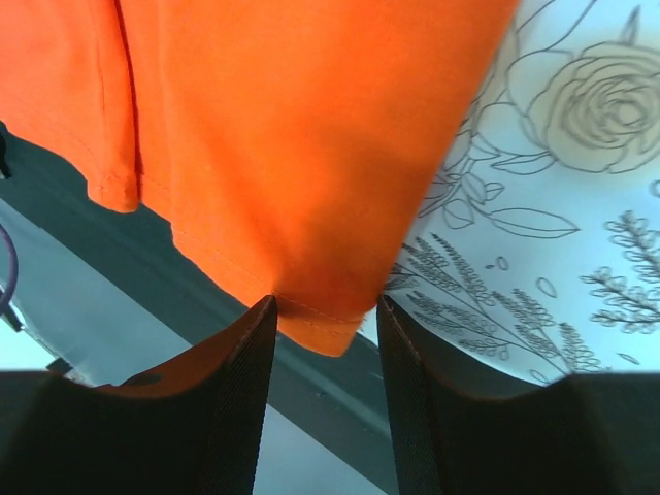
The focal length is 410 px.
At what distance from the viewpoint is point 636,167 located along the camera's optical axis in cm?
8.5

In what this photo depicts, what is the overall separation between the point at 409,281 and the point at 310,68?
73mm

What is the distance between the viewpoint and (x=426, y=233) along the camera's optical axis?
0.405 ft

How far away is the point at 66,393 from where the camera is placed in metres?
0.037

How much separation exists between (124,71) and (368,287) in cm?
12.4

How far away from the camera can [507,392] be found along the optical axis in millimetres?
64

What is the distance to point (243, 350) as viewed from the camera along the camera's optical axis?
0.309 ft

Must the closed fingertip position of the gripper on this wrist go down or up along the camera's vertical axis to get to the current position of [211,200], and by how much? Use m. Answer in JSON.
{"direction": "up", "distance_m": 0.038}

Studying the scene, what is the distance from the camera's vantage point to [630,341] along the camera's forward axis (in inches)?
4.21

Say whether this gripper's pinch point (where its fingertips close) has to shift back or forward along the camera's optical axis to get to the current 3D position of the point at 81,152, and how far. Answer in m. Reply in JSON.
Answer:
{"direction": "forward", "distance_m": 0.040}

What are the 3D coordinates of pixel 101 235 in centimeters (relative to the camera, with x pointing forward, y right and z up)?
(26.2, -14.9, 1.1)

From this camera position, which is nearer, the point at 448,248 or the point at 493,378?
the point at 493,378

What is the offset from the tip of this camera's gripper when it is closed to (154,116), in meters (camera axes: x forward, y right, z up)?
(0.011, -0.069, 0.073)

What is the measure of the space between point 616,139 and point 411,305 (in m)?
0.080

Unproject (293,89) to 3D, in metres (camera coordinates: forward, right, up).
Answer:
(0.115, -0.011, 0.047)

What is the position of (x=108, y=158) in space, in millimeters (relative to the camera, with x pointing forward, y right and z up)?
(176, -97, 41)

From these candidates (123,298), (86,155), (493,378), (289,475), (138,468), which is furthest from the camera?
(289,475)

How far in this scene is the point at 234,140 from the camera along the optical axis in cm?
13.6

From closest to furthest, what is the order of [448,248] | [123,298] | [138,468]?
1. [138,468]
2. [448,248]
3. [123,298]

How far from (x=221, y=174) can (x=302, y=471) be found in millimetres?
253

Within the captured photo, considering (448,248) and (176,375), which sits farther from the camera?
(448,248)

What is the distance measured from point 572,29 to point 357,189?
0.210ft

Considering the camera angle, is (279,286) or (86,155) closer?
(279,286)

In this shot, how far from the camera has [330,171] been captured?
4.87 inches

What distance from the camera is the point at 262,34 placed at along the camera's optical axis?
0.112 m

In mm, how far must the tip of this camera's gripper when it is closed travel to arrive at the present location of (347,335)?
18
